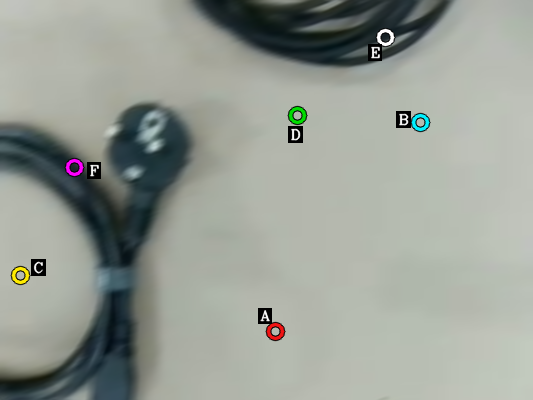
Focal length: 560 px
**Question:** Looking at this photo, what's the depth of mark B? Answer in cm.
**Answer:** That's 26.0 cm.

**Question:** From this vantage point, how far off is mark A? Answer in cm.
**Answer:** It's roughly 27.1 cm from the lens.

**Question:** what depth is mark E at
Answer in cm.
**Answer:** The depth is 24.7 cm.

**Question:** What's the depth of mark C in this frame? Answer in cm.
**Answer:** It's roughly 28.0 cm from the lens.

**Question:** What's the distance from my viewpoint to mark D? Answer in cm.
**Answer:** 26.4 cm, roughly.

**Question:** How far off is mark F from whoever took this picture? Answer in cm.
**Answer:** That's 26.5 cm.

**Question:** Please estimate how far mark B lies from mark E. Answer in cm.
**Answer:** They're about 4.4 cm apart.

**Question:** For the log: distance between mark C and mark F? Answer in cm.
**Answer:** Approximately 7.0 cm.

